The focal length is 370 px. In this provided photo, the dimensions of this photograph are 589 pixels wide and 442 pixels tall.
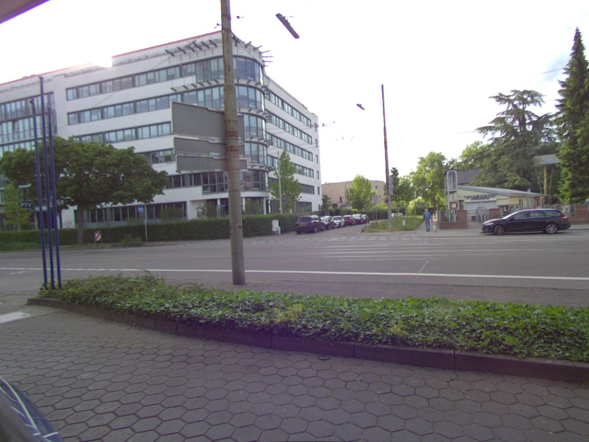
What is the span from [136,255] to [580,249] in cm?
2265

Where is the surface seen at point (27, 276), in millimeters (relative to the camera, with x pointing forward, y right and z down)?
(15783, -11064, 2224)

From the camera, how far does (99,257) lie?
2264 centimetres

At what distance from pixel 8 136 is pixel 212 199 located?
110ft

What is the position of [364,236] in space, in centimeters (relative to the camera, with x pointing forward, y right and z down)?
(2834, 545, 116)

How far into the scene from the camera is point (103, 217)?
48.0 m

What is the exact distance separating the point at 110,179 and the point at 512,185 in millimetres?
62427

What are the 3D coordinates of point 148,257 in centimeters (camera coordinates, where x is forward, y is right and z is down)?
(2071, -807, 196)

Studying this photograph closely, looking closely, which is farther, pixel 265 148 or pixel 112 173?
pixel 265 148

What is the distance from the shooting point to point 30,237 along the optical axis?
41.0 m

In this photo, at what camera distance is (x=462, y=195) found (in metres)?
42.3

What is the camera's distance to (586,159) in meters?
37.1

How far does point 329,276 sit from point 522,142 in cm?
7817

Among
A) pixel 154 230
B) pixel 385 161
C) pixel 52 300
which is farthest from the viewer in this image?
pixel 154 230

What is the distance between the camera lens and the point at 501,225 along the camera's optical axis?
22463mm

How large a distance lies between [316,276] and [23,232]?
43655 mm

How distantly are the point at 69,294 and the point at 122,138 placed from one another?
44124 millimetres

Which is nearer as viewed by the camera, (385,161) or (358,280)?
(358,280)

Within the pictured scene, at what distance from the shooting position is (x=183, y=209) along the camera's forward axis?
144ft

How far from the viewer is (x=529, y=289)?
7.13 meters

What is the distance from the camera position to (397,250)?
16227mm

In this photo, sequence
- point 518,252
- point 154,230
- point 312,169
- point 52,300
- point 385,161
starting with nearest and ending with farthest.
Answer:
point 52,300
point 518,252
point 385,161
point 154,230
point 312,169

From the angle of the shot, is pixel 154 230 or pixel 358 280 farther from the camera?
pixel 154 230
